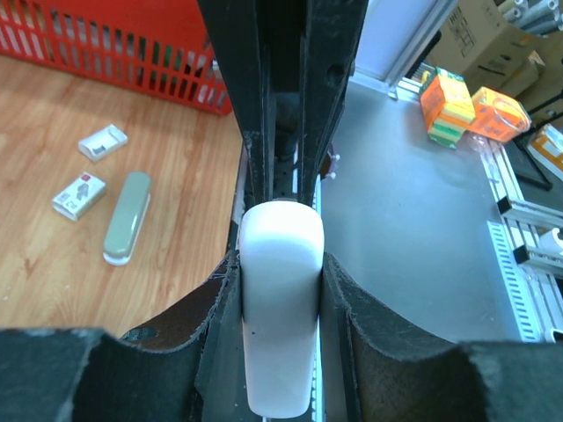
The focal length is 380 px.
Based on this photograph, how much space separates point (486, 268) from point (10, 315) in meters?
0.67

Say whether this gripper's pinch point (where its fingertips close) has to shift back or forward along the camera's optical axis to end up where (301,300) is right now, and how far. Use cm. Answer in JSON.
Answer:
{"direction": "back", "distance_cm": 2.0}

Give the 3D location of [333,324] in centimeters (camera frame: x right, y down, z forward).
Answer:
(1.3, 2.8, 9.3)

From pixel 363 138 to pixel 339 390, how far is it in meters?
0.66

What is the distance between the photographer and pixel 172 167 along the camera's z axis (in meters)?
0.53

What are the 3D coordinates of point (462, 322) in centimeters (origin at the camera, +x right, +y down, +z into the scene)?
(26.7, 16.4, 55.3)

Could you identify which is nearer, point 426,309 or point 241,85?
point 241,85

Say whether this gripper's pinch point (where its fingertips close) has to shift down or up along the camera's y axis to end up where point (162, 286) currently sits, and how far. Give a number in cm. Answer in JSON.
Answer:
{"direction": "down", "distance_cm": 6.7}

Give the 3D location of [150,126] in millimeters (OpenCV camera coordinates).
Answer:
(-190, -123, 555)

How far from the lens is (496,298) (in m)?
0.60

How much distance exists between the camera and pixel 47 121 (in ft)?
1.64

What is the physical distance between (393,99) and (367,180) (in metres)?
0.27

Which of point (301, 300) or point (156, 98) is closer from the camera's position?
point (301, 300)

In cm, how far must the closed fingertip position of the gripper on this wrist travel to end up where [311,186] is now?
4.9

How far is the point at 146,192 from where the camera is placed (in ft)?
1.45

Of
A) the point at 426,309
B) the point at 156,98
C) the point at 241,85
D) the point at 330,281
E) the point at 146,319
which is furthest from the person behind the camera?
the point at 156,98

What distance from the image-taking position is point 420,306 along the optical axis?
21.34 inches

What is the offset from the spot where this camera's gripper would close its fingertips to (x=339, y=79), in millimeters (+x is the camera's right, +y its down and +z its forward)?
(24, -73, 8)

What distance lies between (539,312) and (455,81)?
0.49 metres

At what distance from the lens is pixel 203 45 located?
0.50m

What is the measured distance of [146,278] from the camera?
17.14 inches

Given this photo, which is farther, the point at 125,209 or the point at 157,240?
the point at 157,240

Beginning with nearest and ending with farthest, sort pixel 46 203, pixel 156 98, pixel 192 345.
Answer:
pixel 192 345 < pixel 46 203 < pixel 156 98

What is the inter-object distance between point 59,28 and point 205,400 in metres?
0.56

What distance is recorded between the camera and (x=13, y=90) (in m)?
0.51

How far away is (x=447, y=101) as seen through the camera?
75.0cm

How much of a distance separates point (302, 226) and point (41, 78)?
0.57 metres
